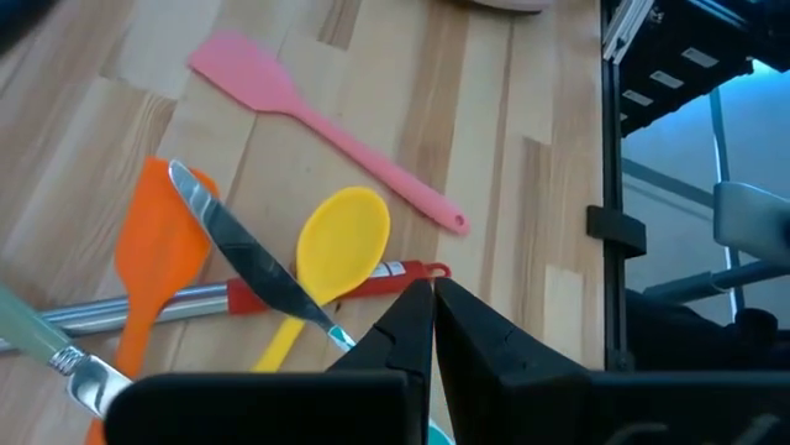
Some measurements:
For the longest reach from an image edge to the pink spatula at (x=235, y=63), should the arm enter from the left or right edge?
right

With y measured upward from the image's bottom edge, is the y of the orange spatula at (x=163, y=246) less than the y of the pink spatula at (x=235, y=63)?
yes

